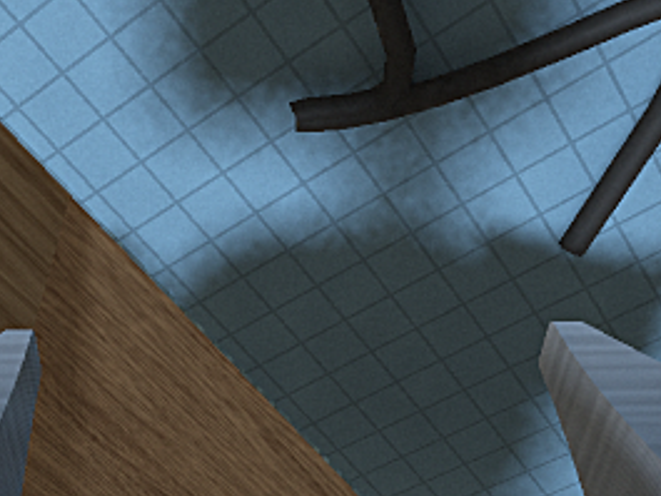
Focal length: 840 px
The spot at pixel column 395, row 38 is how far from the camera, in meters? Roughly is fine.
Answer: 0.16 meters
What is the distance between the camera and the spot at pixel column 520, row 213, in meters? Roughly is fine.
Answer: 0.19 meters
Give me the depth of the spot at pixel column 71, row 140. Use meters. Roughly is fine.
Answer: 0.16 meters
What's the extra depth of the spot at pixel column 547, row 439 beyond the spot at pixel column 133, row 41, in meters? Roughly is fine.
Answer: 0.07 meters
how far away is the spot at pixel column 569, row 143 from the camera in this shot
Use meters. Roughly is fine.
Answer: 0.18 meters
